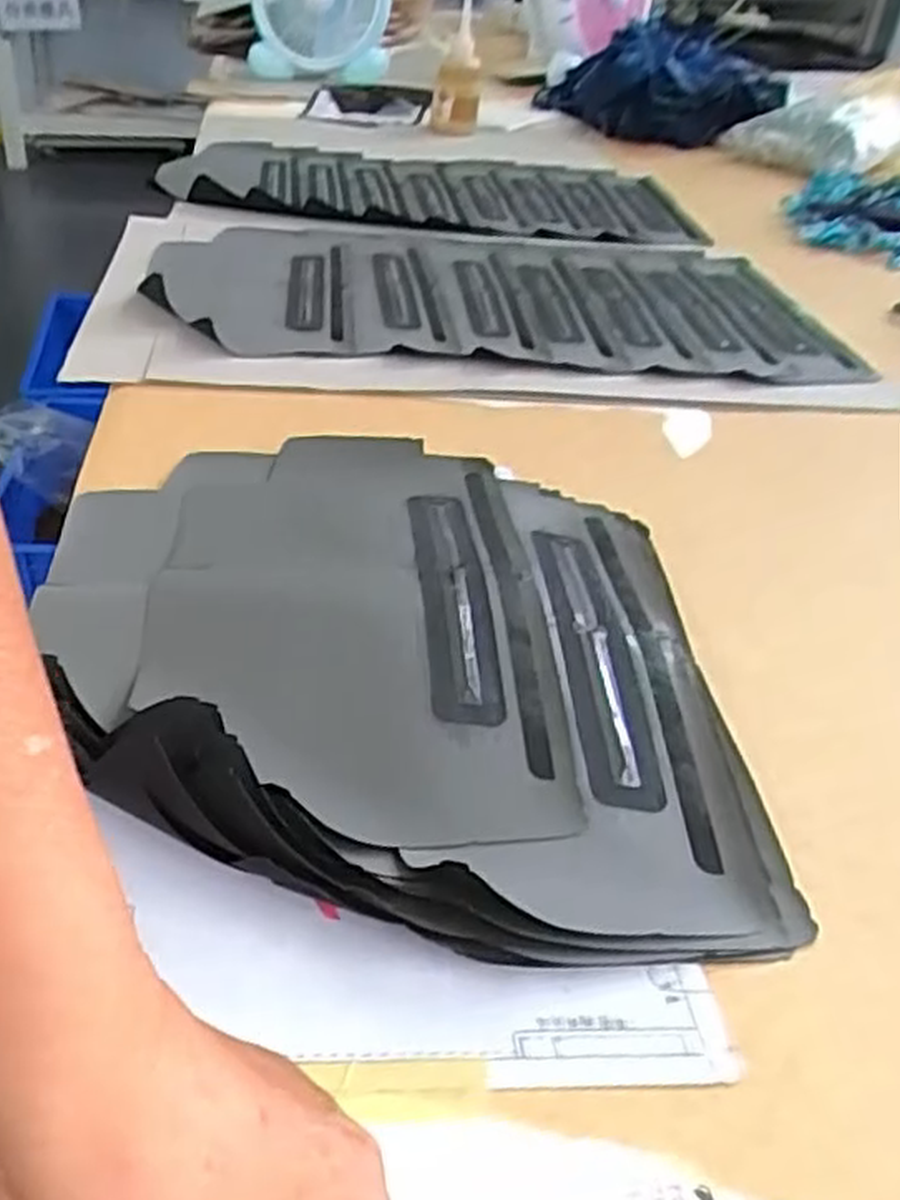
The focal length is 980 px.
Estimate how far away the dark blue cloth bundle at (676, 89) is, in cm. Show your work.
Edge pixels: (536, 102), (787, 84)
Physical size ≈ 35.6 cm
Apparent size = √((787 - 536)² + (102 - 84)²) = 252 px
Depth = focal length × physical size / apparent size = 980 × 35.6 / 252 = 138.4 cm
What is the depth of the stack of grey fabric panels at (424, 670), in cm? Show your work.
Edge pixels: (29, 615), (808, 906)
Physical size ≈ 37.0 cm
Apparent size = √((808 - 29)² + (906 - 615)²) = 832 px
Depth = focal length × physical size / apparent size = 980 × 37.0 / 832 = 43.6 cm
